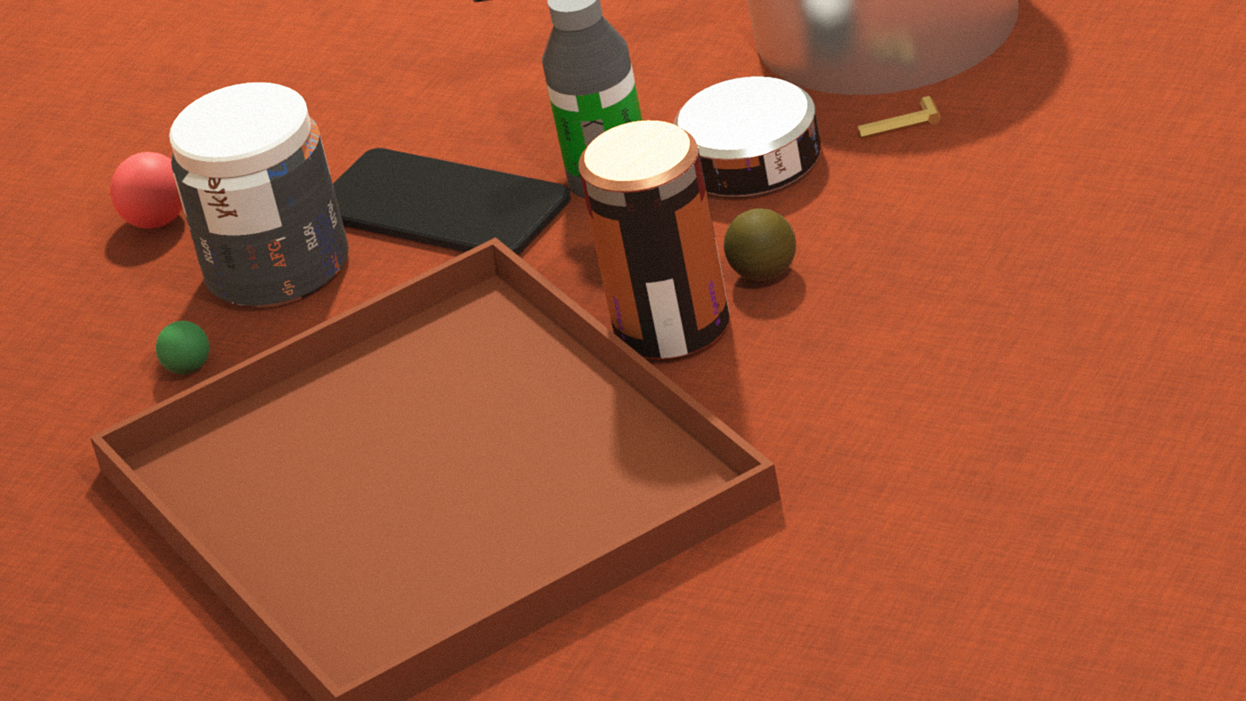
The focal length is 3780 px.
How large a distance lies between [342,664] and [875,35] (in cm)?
56.2

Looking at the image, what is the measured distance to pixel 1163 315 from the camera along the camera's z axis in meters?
2.063

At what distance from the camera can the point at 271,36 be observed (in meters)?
2.471

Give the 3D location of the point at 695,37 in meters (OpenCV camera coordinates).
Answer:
(0.046, -0.197, 2.379)

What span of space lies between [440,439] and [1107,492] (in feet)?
1.227

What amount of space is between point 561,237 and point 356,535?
0.282 m

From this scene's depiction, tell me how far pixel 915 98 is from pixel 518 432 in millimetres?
370

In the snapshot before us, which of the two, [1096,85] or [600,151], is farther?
[1096,85]

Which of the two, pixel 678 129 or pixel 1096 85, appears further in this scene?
pixel 1096 85

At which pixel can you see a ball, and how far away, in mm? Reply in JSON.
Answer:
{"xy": [146, 190], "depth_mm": 2276}

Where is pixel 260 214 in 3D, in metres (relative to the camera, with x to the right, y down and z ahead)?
(-0.208, -0.078, 2.172)

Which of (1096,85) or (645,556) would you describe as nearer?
(645,556)

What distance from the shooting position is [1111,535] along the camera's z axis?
192.1 centimetres

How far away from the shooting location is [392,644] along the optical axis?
1943 mm

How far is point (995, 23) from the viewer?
7.542 ft

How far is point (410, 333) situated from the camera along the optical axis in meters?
2.166

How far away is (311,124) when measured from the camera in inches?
86.57

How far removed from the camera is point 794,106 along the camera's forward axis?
7.317 ft
